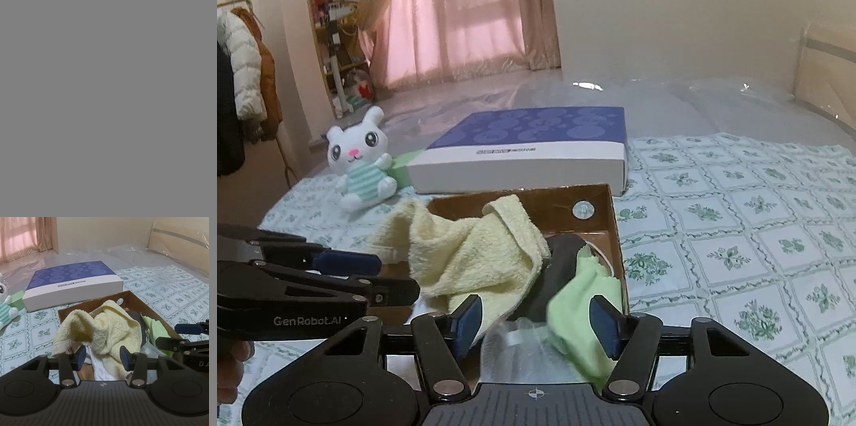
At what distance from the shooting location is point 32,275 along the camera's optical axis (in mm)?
599

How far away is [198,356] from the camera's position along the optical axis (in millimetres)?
84

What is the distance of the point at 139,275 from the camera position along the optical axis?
585 mm

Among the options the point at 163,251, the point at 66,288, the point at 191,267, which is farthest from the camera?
the point at 163,251

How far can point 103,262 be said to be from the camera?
0.74m

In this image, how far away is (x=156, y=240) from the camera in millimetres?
1232

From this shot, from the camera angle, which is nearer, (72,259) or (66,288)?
(66,288)

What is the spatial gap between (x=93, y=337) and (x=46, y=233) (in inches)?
71.12

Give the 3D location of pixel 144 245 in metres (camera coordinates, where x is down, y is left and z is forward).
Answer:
(-1.054, -0.560, 1.353)

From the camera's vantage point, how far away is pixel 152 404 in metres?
0.04

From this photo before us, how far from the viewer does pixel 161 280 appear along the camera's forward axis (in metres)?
0.55

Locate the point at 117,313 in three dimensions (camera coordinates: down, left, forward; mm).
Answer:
(-16, -26, 247)

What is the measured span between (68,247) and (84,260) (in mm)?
422

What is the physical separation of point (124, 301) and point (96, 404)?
1.108 ft

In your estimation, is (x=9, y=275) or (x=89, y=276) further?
(x=9, y=275)

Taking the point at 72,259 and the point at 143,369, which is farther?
the point at 72,259

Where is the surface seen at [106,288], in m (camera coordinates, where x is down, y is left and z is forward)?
(-0.114, -0.007, 0.401)

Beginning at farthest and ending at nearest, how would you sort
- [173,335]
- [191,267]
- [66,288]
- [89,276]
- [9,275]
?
[191,267], [9,275], [89,276], [66,288], [173,335]

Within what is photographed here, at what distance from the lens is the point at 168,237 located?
1.07m

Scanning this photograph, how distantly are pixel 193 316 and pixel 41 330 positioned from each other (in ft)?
1.69

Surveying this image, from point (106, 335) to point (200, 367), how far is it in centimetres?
14.9

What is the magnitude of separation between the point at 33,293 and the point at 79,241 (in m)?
0.95

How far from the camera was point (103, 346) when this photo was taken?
20.4cm
